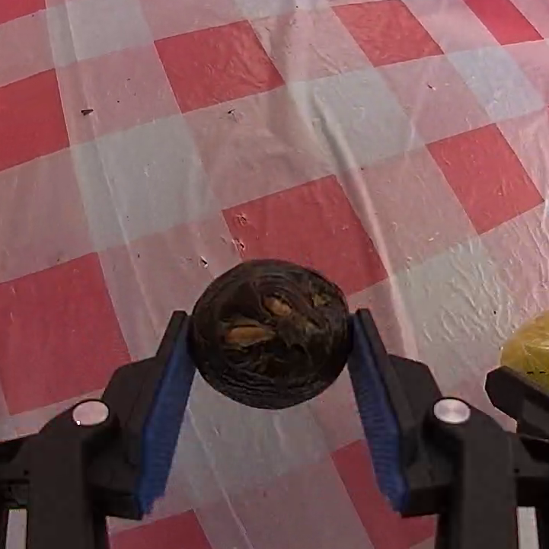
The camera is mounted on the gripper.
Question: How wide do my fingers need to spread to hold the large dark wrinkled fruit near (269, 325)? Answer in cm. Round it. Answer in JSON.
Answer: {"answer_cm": 4}

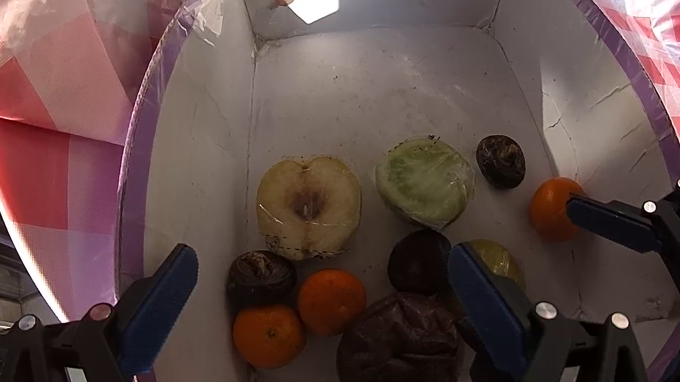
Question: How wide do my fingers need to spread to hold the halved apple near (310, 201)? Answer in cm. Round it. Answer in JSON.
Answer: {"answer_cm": 6}

